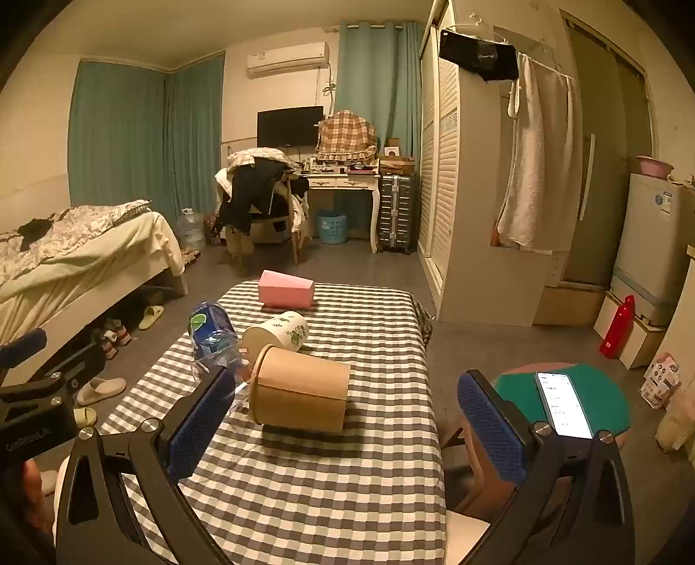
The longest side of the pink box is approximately 10.1 cm.
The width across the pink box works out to 5.9 cm.
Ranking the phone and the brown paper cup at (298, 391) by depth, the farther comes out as the phone.
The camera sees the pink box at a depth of 46.2 cm.
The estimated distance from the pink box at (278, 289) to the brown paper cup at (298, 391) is 27.3 cm.
